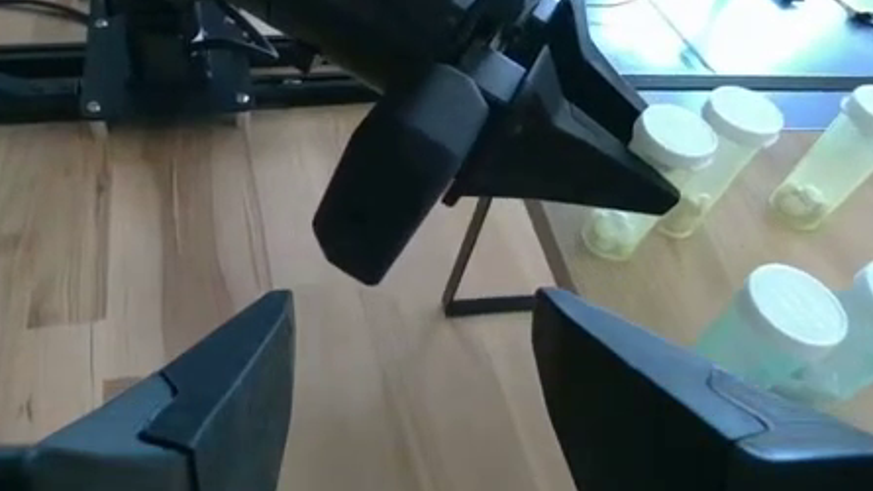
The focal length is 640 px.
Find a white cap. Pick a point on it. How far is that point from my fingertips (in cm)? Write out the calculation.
Where the fingertips would meet: at (426, 314), depth ≈ 10.9 cm
White cap: at (740, 114), depth ≈ 23.8 cm
Forward = object depth - fingertip depth = 23.8 - 10.9 = 12.9 cm
Right of the fingertips ≈ 13.1 cm
Down from the fingertips ≈ -5.3 cm
Total distance = √(forward² + right² + down²) = √(12.9² + 13.1² + (-5.3)²) = 19.1 cm
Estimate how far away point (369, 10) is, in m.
0.206
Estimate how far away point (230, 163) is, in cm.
46.6
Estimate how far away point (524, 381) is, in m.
0.376
